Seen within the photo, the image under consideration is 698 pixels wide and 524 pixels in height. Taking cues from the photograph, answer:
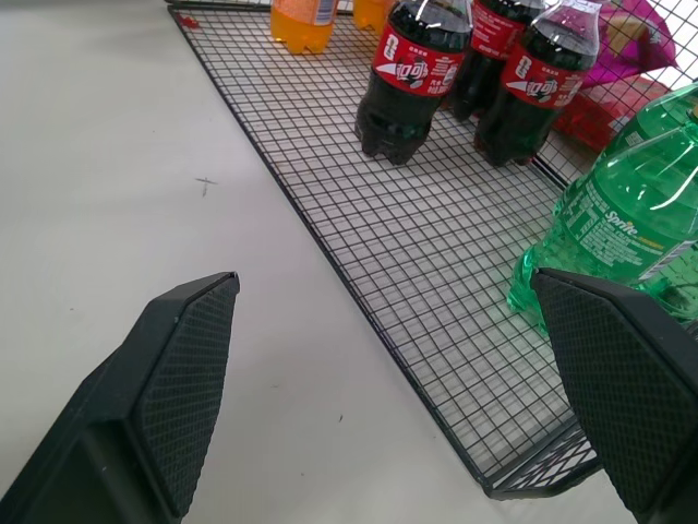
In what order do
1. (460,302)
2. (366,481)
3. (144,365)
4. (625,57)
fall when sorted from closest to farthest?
(144,365)
(366,481)
(460,302)
(625,57)

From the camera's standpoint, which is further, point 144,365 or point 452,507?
point 452,507

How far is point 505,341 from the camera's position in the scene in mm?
273

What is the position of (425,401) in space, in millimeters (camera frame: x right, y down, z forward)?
(44, 75, 233)

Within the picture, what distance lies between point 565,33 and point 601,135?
0.17 meters

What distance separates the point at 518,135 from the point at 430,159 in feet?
0.27

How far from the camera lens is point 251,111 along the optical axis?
357 mm

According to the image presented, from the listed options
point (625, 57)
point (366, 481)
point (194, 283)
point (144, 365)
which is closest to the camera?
point (144, 365)

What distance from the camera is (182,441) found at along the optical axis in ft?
0.23

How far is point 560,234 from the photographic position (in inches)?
10.05

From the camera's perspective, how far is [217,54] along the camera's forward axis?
39.9 cm

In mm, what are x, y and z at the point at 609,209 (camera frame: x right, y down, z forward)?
(135, -27, 220)

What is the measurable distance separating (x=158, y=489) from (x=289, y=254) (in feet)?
0.70

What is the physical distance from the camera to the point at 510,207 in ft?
1.22

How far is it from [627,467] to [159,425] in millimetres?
74

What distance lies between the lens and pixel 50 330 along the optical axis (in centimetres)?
20.4

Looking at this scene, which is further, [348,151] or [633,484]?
[348,151]

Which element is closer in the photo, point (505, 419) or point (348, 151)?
point (505, 419)

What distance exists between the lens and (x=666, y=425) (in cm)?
6.2

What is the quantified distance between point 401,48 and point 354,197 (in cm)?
10.8

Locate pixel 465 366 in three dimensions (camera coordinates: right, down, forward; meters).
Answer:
(0.071, 0.062, 0.254)

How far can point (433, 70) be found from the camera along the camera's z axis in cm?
30.6
